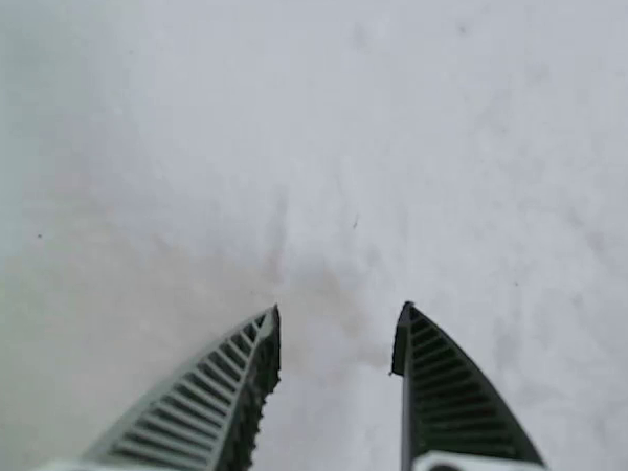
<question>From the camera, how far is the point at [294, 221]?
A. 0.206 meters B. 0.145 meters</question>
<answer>B. 0.145 meters</answer>
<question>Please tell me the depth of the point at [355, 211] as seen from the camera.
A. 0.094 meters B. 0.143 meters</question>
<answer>B. 0.143 meters</answer>
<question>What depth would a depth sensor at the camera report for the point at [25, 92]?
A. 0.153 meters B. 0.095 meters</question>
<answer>A. 0.153 meters</answer>
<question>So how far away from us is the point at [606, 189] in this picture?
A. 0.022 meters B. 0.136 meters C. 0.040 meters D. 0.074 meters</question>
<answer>B. 0.136 meters</answer>
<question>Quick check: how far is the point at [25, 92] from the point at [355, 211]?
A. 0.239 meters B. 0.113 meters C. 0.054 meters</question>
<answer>B. 0.113 meters</answer>
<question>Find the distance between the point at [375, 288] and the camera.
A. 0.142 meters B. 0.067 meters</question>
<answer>A. 0.142 meters</answer>
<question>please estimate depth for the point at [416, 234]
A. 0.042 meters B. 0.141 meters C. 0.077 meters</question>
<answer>B. 0.141 meters</answer>
